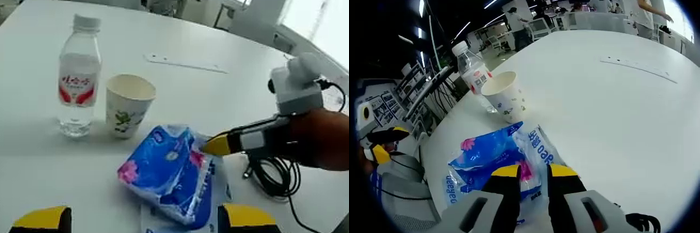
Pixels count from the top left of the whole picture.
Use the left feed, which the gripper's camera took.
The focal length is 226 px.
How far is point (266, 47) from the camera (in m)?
1.396
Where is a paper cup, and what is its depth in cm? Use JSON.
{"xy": [128, 104], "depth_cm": 30.1}
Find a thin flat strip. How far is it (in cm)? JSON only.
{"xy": [187, 62], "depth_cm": 67.0}
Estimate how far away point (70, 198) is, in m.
0.244
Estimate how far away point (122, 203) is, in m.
0.259
